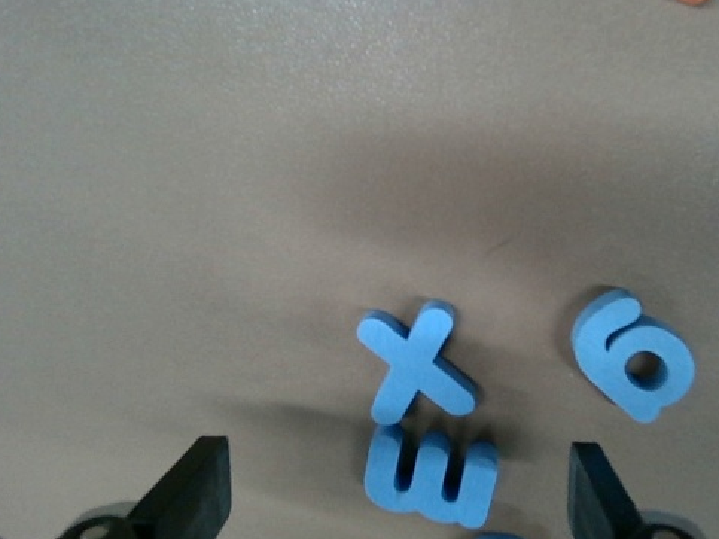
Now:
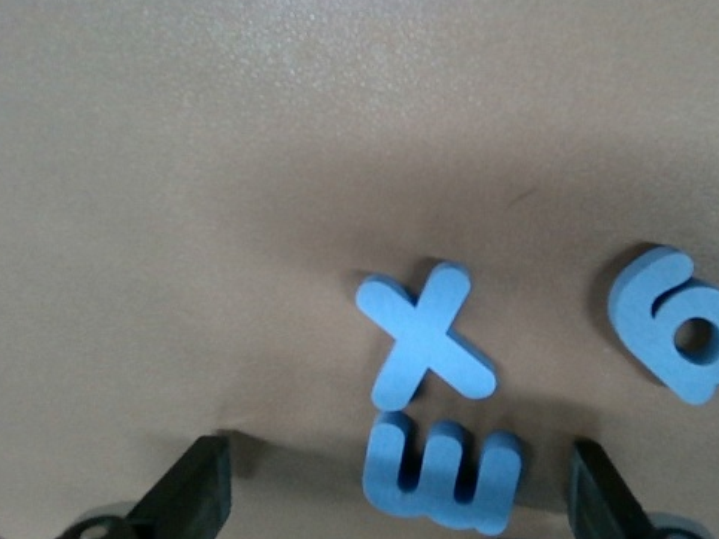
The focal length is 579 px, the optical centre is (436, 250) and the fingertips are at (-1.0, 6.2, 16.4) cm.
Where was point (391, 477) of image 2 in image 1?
[388, 479]
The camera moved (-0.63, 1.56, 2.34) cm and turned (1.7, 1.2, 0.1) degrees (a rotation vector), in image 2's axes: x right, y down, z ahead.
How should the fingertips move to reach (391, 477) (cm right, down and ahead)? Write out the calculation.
Same point in image 1: (388, 479)
Lens distortion: small
Corrected for the turn = (388, 479) rotated by (-1.7, -1.2, -0.1) degrees = (376, 500)
Disparity in y = 500 - 477 = 23 px
Pixels from centre = 500 - 250 = 250 px
Depth = (focal length * move down - pixels from centre * move ahead) / disparity = (579 * 1.56 - 250 * 2.34) / 23 = (903.24 - 585) / 23 = 318.24 / 23 = 13.8 cm
Right of the camera = (x - centre x) * depth / focal length = (391 - 436) * 13.8 / 579 = -1.1 cm
Down from the camera = (y - centre y) * depth / focal length = (477 - 250) * 13.8 / 579 = 5.4 cm
Offset = (right, down, depth) - fingertips = (-1.1, 5.4, 13.8) - (-1.0, 6.2, 16.4) = (-0.1, -0.8, -2.6) cm
Between the fingers? maybe
